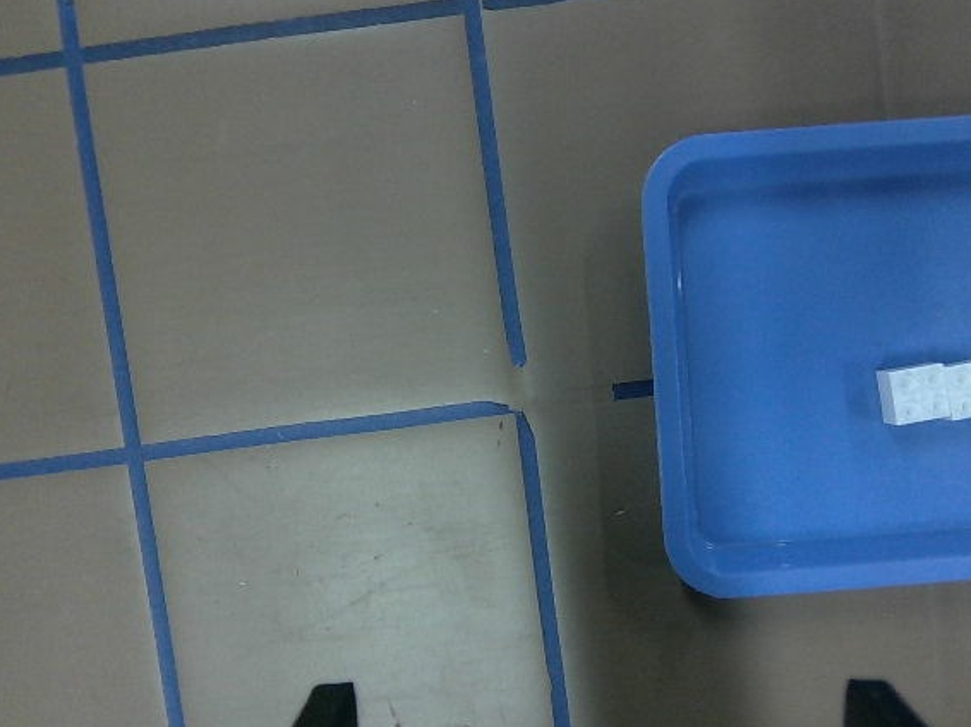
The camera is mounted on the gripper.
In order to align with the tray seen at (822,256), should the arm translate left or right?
right
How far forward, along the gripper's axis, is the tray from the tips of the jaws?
around 332 mm
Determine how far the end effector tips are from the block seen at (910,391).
around 372 mm
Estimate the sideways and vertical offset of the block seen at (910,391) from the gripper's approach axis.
right by 203 mm, up by 32 mm
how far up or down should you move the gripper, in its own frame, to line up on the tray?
up by 113 mm
